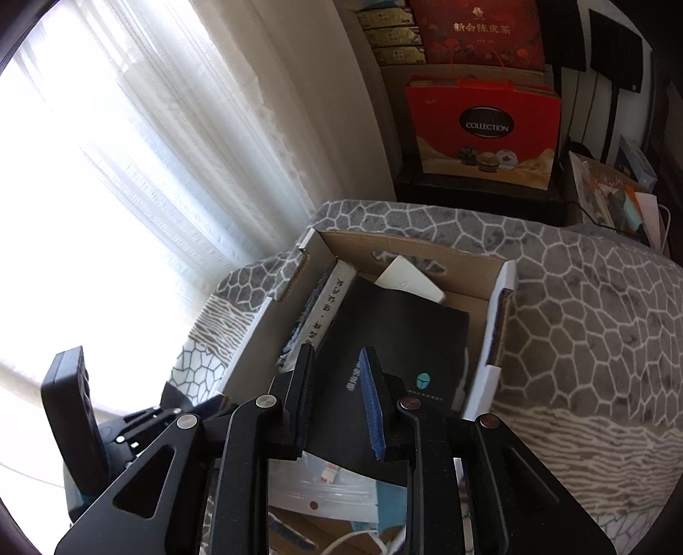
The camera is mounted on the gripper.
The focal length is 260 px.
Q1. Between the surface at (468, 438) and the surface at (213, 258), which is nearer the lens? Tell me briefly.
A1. Should be the surface at (468, 438).

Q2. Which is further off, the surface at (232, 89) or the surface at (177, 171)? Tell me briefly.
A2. That's the surface at (177, 171).

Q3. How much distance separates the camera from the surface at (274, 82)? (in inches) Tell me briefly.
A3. Somewhere near 9.0 inches.

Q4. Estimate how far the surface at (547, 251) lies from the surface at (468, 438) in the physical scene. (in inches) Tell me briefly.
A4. Roughly 9.5 inches.

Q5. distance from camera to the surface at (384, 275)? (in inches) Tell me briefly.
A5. Around 9.0 inches.

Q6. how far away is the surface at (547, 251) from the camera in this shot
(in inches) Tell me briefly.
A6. Roughly 8.1 inches.

